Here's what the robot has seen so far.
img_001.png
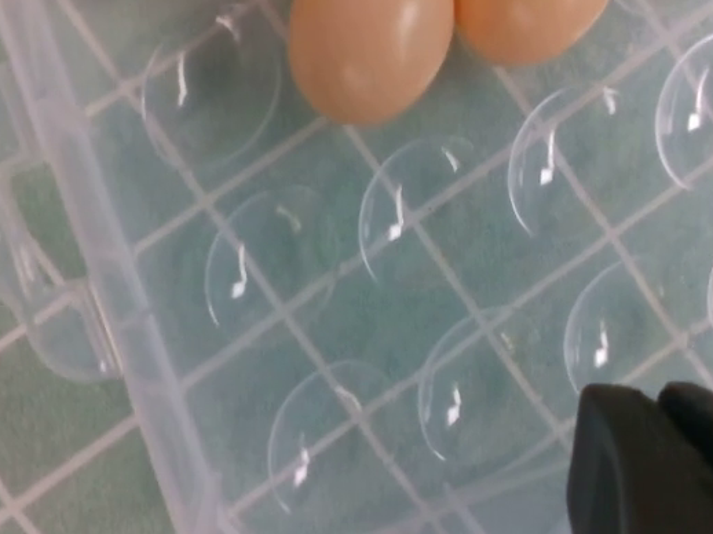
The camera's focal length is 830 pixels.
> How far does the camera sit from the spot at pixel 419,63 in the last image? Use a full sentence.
The depth of the spot at pixel 419,63 in the last image is 23 cm.
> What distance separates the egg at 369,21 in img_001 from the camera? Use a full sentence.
The z-distance from the camera to the egg at 369,21 in img_001 is 22 cm.
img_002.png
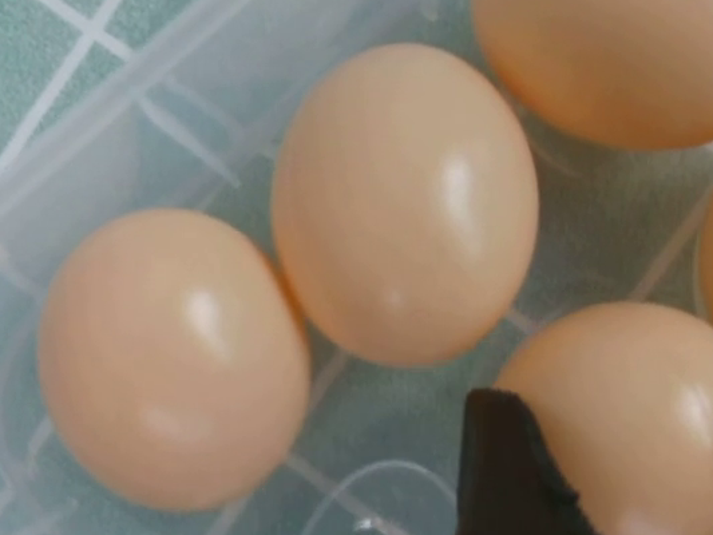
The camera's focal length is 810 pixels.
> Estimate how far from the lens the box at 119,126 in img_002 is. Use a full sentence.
The depth of the box at 119,126 in img_002 is 17 cm.
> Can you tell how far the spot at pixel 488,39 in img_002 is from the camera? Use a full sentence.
The depth of the spot at pixel 488,39 in img_002 is 14 cm.
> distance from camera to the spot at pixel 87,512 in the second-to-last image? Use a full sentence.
The camera sees the spot at pixel 87,512 in the second-to-last image at a depth of 25 cm.
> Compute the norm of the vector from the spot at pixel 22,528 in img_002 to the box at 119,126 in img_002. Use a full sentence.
The 3D distance between the spot at pixel 22,528 in img_002 and the box at 119,126 in img_002 comes to 9 cm.
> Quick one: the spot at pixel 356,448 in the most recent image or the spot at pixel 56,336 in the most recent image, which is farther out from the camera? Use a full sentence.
Measured from the camera, the farther of the spot at pixel 56,336 in the most recent image and the spot at pixel 356,448 in the most recent image is the spot at pixel 356,448 in the most recent image.
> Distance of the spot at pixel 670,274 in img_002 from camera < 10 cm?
nope
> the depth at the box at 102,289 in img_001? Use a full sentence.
The estimated depth of the box at 102,289 in img_001 from the camera is 26 cm.
